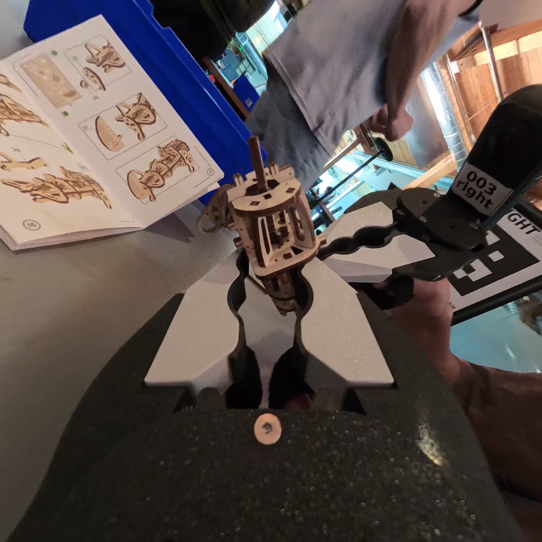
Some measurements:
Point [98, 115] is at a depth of 19 centimetres.
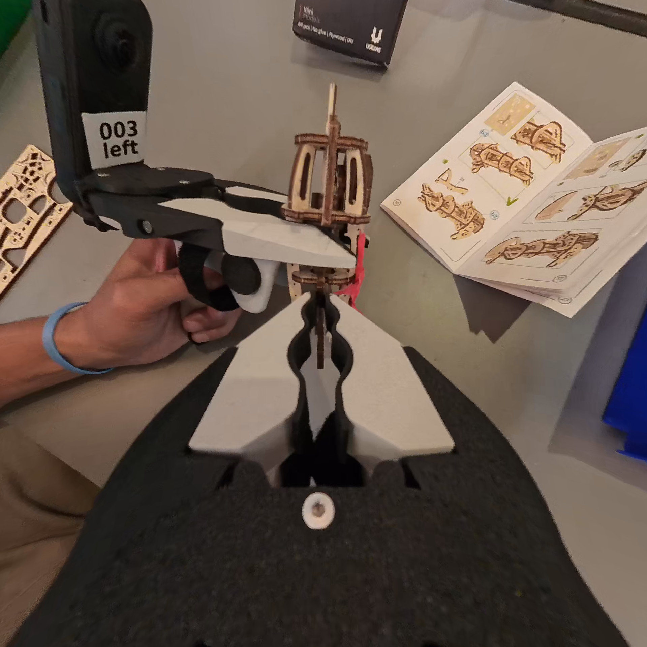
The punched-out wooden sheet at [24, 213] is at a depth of 28 centimetres.
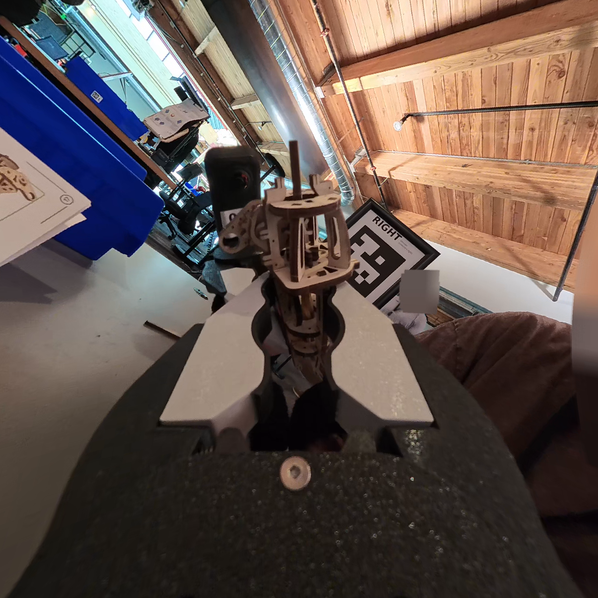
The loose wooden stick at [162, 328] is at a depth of 27 centimetres.
